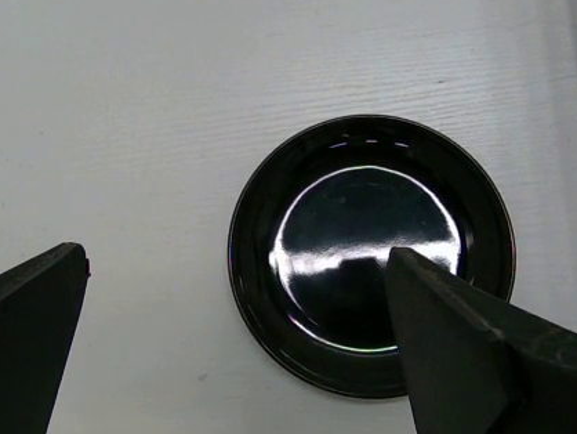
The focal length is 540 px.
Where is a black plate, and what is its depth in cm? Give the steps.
Location: (359, 185)
Endpoints: (261, 345), (466, 154)
Apparent size = √((466 - 261)² + (345 - 154)²) = 280 px
Real size ≈ 15.0 cm
Depth = focal length × real size / apparent size = 540 × 15.0 / 280 = 28.9 cm
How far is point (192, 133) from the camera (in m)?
0.335
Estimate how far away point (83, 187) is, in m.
0.343
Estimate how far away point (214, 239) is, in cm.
32.2
